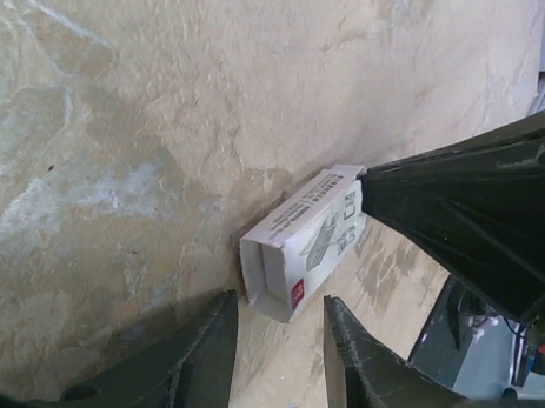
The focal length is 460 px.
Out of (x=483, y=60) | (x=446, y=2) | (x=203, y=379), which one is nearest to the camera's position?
(x=203, y=379)

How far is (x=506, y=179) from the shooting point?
0.140 metres

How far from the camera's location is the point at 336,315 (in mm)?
116

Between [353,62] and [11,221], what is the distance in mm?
143

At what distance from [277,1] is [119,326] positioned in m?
0.108

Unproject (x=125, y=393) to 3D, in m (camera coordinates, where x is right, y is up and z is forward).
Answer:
(-0.023, -0.030, 0.071)

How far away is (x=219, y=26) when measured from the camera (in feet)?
0.430

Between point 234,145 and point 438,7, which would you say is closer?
point 234,145

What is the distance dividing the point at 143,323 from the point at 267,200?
2.33 inches

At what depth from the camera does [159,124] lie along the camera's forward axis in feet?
0.395

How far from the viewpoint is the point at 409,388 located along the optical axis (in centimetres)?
7.2

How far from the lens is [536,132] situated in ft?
0.461

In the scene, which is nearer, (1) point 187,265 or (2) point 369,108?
(1) point 187,265

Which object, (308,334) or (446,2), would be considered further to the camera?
(446,2)

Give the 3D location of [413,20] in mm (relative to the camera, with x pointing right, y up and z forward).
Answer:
(71, 92, 231)

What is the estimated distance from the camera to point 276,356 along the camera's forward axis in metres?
0.181

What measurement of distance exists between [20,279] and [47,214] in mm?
15

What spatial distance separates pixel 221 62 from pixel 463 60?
228 millimetres

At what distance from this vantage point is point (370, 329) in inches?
10.02

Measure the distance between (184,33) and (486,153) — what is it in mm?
101

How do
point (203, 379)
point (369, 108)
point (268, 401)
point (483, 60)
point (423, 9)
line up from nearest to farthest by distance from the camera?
point (203, 379), point (268, 401), point (369, 108), point (423, 9), point (483, 60)

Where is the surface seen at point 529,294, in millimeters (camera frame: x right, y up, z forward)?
(91, -32, 155)

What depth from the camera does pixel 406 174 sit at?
0.165 meters
